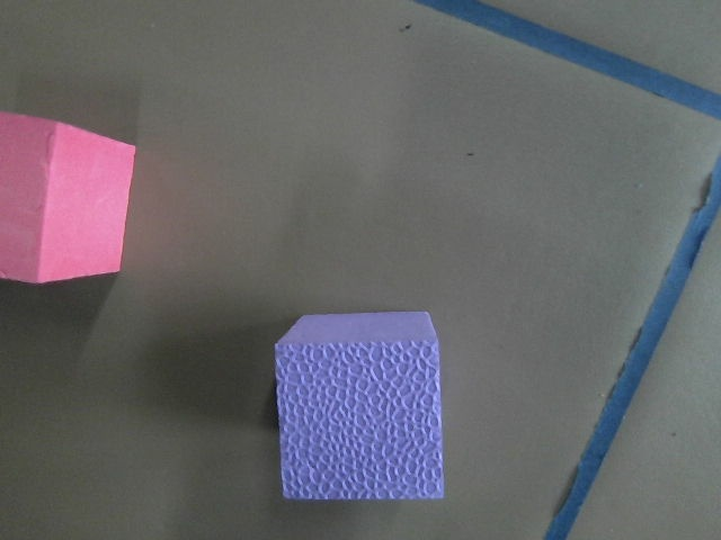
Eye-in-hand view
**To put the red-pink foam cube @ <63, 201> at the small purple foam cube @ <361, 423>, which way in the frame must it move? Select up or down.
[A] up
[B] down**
[B] down

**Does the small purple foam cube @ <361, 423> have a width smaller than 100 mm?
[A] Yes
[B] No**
[A] Yes

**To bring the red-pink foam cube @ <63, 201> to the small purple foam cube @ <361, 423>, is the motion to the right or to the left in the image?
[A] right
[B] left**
[A] right

